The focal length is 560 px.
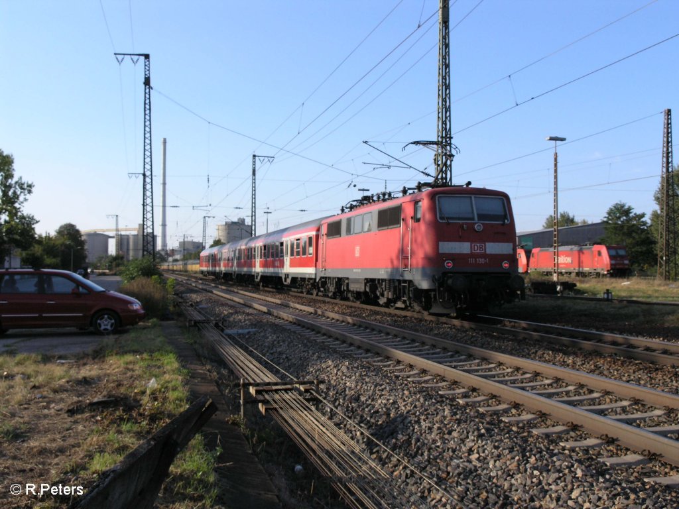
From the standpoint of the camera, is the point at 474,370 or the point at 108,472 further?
the point at 474,370

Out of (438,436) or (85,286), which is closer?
(438,436)

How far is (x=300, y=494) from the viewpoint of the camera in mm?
4719

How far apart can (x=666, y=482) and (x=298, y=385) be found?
432 centimetres

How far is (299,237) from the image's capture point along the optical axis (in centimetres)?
2586

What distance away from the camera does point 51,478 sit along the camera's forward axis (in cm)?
387

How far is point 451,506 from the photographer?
4.13m

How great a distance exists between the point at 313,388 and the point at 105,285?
32429 millimetres

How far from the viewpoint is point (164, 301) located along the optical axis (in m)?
17.7

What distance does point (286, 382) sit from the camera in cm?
745

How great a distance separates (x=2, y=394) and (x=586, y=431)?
20.3 feet

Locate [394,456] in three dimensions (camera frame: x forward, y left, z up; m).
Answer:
(4.96, -0.49, -1.80)

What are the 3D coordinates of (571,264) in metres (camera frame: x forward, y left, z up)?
(46.56, -19.39, -0.80)

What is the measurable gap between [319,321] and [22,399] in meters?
9.70

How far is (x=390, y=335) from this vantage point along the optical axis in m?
12.1

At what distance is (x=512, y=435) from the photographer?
5.27 metres

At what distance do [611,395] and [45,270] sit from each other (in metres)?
11.1

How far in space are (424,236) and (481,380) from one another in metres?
7.00

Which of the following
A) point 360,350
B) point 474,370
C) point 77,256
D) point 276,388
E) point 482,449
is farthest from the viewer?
point 77,256

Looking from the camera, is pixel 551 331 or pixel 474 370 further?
pixel 551 331

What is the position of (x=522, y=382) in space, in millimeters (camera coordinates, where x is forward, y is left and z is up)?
(7656, -2513, -1756)

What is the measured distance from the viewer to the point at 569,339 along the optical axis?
10.4 meters

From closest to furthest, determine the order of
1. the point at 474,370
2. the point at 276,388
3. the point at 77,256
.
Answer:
the point at 276,388 < the point at 474,370 < the point at 77,256
